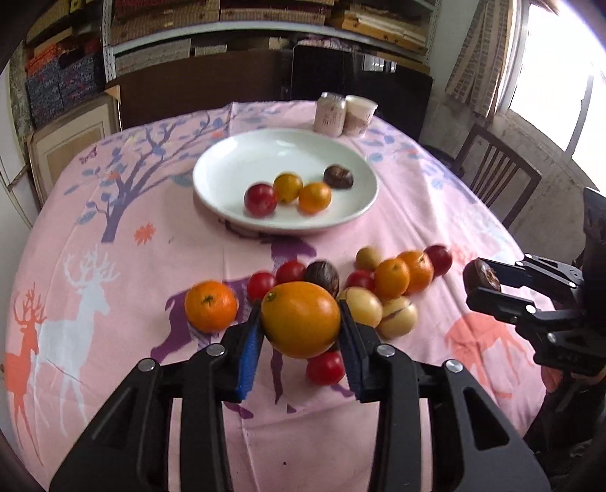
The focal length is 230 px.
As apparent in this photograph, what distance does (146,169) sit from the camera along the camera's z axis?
327 millimetres

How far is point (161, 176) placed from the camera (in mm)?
316

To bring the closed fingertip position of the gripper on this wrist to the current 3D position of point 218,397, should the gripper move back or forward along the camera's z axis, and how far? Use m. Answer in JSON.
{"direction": "back", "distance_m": 0.070}

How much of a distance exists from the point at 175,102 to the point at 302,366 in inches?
47.34

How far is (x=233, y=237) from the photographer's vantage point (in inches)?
10.00

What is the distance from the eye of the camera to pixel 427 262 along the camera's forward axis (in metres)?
0.219

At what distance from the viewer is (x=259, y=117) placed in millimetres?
492

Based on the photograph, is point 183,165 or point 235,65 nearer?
point 183,165

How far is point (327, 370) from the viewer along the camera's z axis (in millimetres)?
157

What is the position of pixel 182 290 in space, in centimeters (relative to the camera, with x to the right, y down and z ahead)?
(-11.6, 4.1, 20.8)

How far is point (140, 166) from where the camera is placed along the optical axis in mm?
332

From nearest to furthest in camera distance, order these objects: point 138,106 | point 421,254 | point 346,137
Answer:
point 421,254 → point 346,137 → point 138,106

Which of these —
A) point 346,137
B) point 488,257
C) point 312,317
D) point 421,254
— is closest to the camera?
point 312,317

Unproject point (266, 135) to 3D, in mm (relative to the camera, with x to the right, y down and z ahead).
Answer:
(-59, -203, 378)

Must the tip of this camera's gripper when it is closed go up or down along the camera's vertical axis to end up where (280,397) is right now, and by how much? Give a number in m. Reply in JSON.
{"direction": "down", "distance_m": 0.085}

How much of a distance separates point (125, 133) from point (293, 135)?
44.3cm

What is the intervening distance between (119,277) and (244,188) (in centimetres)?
20.0

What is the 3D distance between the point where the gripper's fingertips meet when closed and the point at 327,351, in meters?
0.061

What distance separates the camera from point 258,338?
0.097 m

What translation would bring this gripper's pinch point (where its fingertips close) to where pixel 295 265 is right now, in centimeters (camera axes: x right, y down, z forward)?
(-0.4, -2.0, 8.3)

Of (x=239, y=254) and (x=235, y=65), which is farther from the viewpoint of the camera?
(x=235, y=65)

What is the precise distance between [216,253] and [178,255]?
4.4 cm

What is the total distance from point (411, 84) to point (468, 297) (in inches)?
59.88

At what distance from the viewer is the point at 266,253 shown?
0.246 meters

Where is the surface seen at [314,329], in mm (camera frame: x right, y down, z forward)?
(6, 34, 96)

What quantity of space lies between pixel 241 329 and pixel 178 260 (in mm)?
173

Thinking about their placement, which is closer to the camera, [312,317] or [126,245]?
[312,317]
